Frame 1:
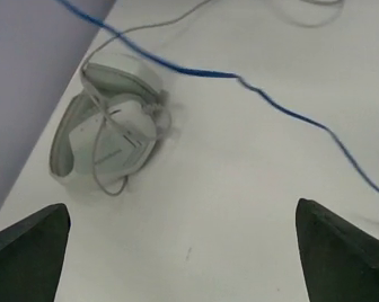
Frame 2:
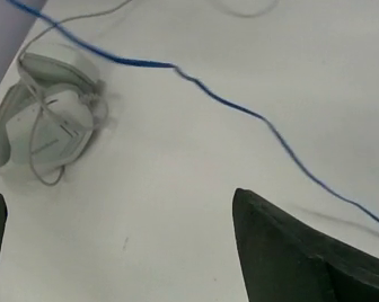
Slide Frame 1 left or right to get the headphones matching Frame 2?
left
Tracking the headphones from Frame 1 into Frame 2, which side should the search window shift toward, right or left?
left
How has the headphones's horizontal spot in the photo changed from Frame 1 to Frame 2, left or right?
left
